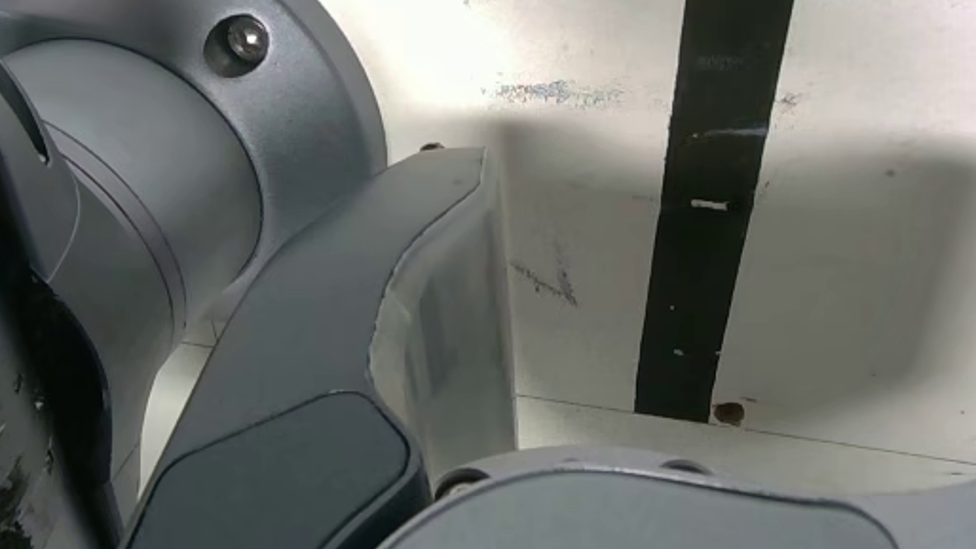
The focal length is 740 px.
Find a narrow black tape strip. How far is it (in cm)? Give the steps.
Position in the image: (730, 111)
Edge pixels: (675, 88), (772, 107)
Span in pixels = sqrt((772 - 675)^2 + (107 - 88)^2) = 99 px
True span: about 2.0 cm
Distance from the camera = focal length * true span / span in pixels = 740 * 2.0 / 99 = 14.9 cm
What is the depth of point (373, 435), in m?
0.069
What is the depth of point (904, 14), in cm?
13.7
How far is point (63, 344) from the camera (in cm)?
11.0
